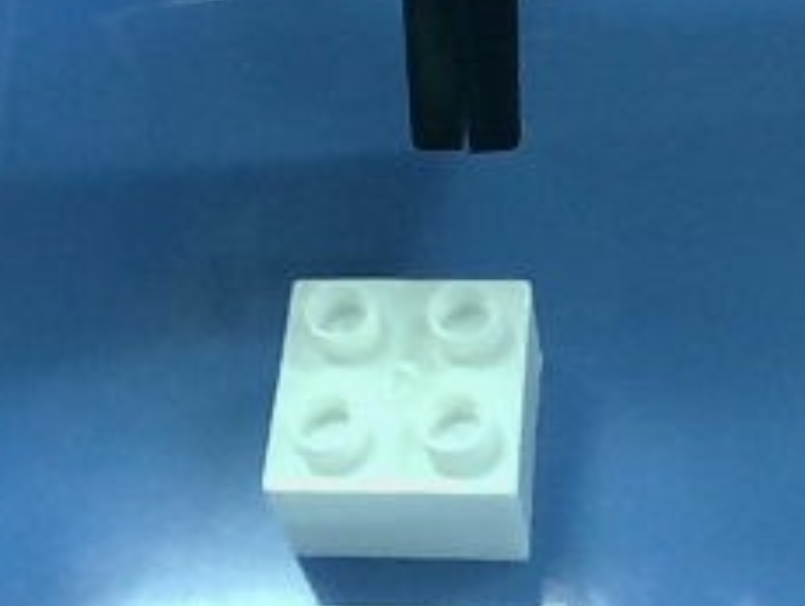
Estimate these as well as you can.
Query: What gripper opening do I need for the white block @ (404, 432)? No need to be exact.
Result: about 33 mm
